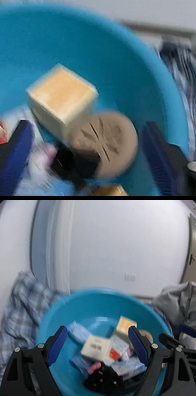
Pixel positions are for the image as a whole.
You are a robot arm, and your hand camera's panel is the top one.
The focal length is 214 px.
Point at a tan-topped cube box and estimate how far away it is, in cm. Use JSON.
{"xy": [62, 96], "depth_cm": 23.4}
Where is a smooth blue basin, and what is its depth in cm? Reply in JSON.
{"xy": [31, 35], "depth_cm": 30.4}
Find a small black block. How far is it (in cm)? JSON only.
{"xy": [74, 162], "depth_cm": 18.4}
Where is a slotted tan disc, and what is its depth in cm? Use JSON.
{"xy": [107, 145], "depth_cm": 21.7}
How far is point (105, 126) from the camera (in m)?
0.23
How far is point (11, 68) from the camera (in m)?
0.31
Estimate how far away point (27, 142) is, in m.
0.10
